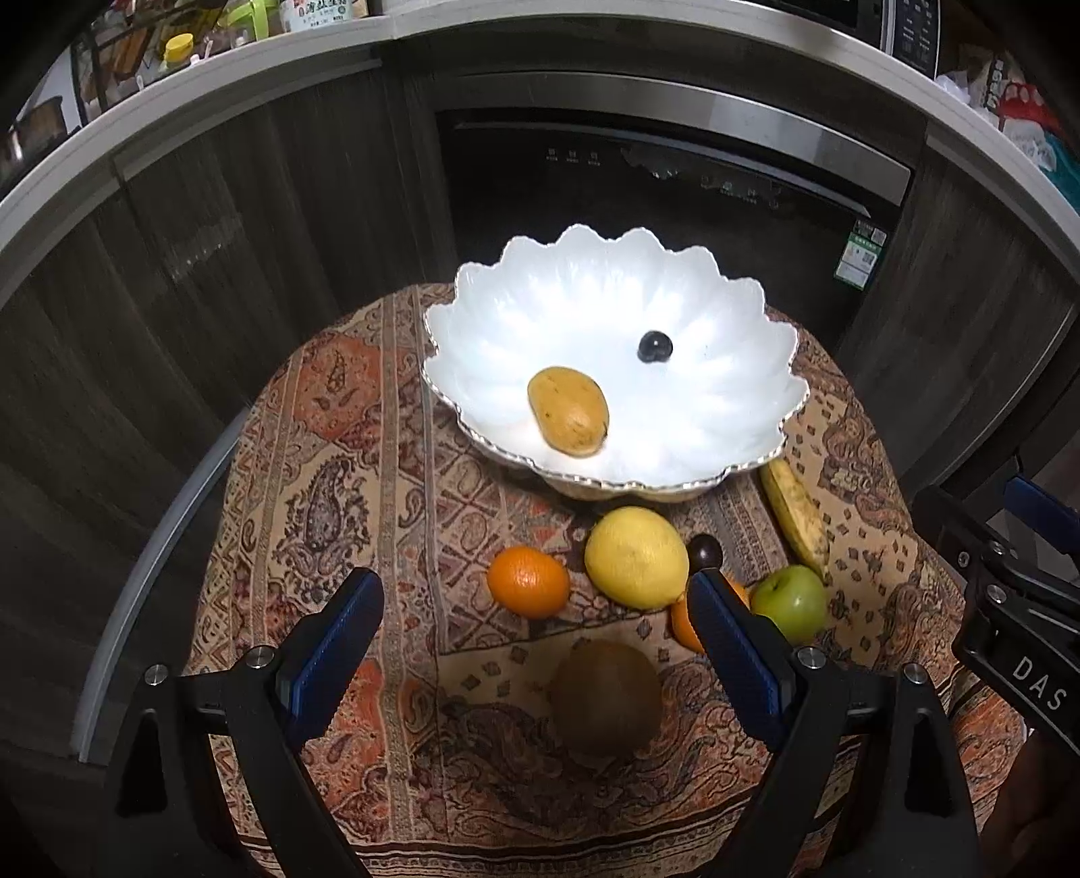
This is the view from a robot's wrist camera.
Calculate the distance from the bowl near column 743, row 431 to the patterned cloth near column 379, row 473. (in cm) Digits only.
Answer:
27.2
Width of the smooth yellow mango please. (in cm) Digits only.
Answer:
4.9
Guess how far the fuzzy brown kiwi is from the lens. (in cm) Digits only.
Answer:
17.1
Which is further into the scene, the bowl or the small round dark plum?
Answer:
small round dark plum
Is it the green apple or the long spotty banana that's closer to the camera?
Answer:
green apple
